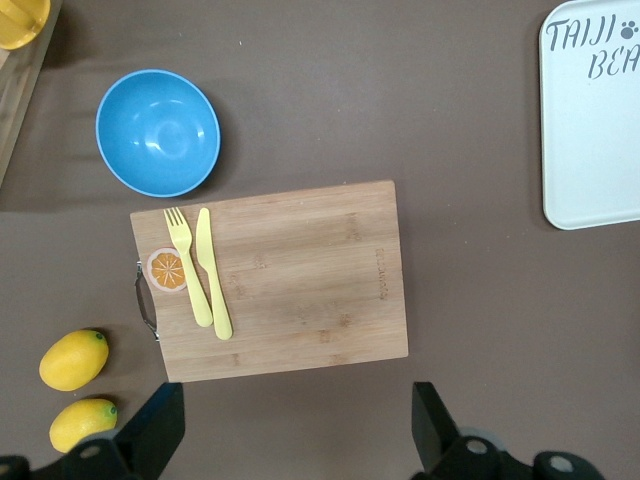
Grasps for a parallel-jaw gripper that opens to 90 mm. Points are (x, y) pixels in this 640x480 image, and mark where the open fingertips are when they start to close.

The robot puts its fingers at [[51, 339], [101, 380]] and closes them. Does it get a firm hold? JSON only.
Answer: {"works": true}

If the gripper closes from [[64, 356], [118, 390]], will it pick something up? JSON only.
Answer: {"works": false, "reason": "finger_hits_object"}

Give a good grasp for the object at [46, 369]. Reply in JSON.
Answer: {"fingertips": [[54, 333], [103, 380]]}

